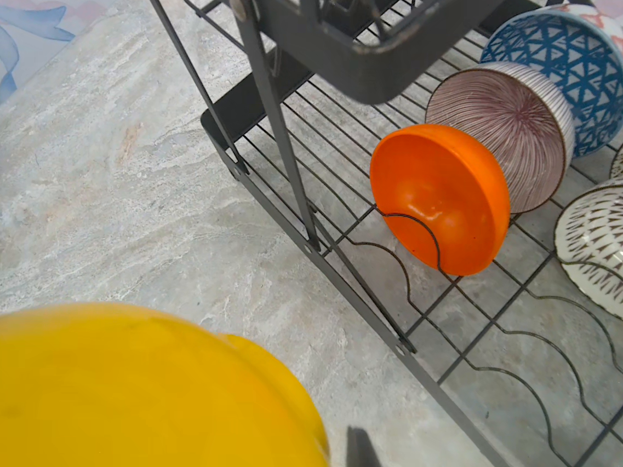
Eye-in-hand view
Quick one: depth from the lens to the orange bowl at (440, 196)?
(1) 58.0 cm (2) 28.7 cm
2
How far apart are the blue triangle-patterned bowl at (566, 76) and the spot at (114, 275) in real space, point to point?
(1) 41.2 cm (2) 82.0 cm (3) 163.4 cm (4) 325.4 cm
1
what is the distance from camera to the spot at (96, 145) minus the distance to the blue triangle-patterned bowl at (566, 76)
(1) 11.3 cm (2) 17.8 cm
2
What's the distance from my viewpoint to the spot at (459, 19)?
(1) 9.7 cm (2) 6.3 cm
1
